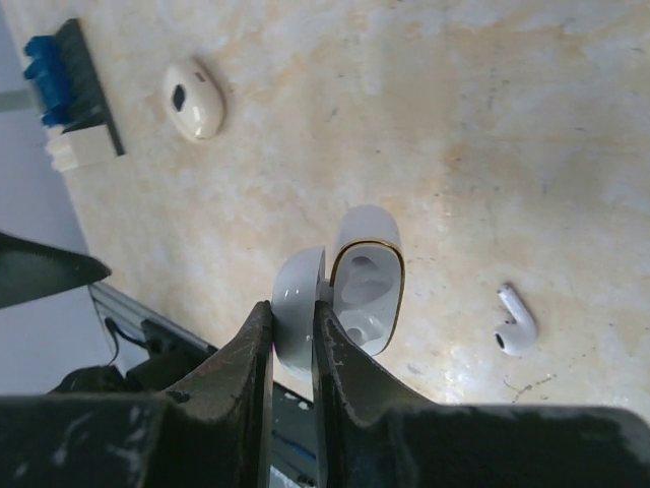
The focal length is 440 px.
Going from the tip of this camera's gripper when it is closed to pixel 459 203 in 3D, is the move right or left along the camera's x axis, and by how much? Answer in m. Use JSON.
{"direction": "right", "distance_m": 0.073}

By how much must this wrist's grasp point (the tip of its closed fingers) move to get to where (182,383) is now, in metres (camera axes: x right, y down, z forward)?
(-0.016, 0.004, -0.071)

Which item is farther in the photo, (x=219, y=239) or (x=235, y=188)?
(x=219, y=239)

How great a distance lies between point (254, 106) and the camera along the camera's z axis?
0.913 feet

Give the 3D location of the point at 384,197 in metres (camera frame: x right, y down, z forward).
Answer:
(0.031, -0.025, 0.237)

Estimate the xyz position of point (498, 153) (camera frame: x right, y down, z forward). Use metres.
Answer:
(0.073, -0.038, 0.187)

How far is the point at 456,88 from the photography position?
0.189m

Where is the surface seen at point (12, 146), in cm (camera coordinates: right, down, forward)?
(-44.0, -13.7, 59.7)

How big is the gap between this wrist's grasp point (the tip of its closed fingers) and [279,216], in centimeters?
16.1

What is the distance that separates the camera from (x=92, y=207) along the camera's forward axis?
22.00 inches

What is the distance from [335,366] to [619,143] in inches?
5.37

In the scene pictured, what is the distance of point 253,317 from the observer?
0.397 feet

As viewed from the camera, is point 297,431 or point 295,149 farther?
point 297,431

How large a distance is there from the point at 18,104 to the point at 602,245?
0.526m

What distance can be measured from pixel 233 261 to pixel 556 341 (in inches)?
9.82

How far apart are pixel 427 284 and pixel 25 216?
63.1 centimetres

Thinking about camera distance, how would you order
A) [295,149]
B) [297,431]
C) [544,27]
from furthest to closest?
[297,431]
[295,149]
[544,27]

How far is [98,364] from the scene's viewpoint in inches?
29.36

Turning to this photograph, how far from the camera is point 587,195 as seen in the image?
170mm

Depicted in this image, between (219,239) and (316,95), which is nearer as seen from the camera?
(316,95)

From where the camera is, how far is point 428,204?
21.9 centimetres

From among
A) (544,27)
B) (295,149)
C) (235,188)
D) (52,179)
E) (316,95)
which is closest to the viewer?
(544,27)

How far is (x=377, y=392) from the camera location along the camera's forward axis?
2.96 inches

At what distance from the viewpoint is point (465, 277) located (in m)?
0.221

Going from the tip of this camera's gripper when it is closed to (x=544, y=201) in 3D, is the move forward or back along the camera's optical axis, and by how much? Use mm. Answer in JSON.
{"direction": "forward", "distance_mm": 33}

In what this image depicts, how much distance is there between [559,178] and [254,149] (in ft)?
0.615

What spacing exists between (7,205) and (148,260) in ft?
0.929
